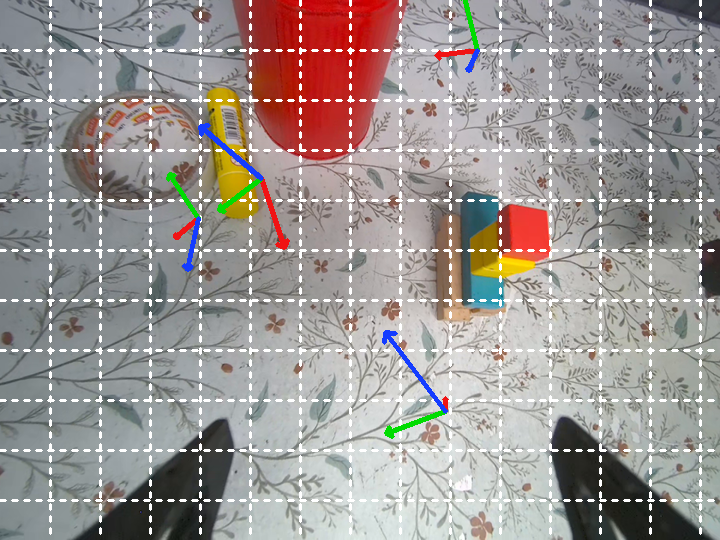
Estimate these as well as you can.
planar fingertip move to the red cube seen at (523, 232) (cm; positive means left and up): (-8.8, +0.5)
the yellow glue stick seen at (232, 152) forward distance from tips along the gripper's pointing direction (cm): 19.5
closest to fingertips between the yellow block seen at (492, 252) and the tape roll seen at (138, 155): yellow block
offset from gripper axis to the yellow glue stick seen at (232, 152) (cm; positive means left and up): (+11.9, +4.1)
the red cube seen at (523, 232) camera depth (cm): 21.0
